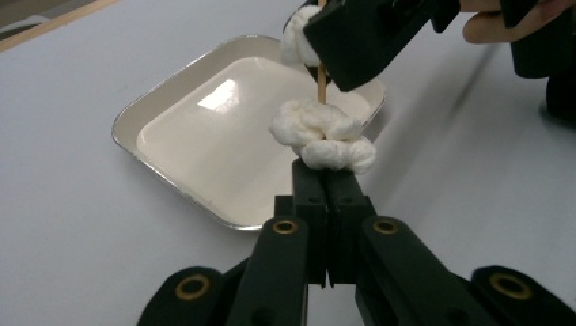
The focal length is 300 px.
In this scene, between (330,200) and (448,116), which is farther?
(448,116)

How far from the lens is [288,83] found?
239 mm

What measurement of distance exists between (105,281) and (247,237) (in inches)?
2.97

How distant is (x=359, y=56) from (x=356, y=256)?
54 mm

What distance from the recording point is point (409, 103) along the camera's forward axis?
0.216 m

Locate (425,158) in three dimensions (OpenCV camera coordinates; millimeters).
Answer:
(87, -3, 184)

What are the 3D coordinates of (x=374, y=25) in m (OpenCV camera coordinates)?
(0.025, -0.039, 0.083)

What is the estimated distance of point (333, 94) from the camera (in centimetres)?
22.6

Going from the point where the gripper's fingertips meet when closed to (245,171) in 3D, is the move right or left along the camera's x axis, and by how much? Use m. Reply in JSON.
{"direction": "left", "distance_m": 0.037}

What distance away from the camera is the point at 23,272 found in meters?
0.156

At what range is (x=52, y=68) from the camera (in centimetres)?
28.6

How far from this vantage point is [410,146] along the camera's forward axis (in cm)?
19.0

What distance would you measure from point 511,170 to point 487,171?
1.4 centimetres

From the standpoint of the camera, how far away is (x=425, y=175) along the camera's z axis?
17.5 cm

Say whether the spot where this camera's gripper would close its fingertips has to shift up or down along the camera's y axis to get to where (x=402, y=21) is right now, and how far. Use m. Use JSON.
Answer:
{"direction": "up", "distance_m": 0.048}

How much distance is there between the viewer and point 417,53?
0.837 feet

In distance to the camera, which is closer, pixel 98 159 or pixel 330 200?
pixel 330 200

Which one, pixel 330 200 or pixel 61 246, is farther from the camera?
pixel 61 246

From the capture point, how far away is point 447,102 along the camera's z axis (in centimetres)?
21.4

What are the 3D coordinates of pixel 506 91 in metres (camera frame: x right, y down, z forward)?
(0.162, -0.052, 0.216)

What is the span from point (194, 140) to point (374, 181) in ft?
0.406

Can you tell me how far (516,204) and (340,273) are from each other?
14.2 cm

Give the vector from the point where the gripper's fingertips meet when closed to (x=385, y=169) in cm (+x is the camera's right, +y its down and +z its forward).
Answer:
(5.0, -0.3, 6.8)

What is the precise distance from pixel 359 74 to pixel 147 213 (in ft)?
0.484

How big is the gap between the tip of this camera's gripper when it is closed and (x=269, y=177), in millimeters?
72

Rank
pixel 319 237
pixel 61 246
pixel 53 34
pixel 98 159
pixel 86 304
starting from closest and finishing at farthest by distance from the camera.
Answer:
1. pixel 319 237
2. pixel 86 304
3. pixel 61 246
4. pixel 98 159
5. pixel 53 34

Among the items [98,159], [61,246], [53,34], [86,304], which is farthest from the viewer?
[53,34]
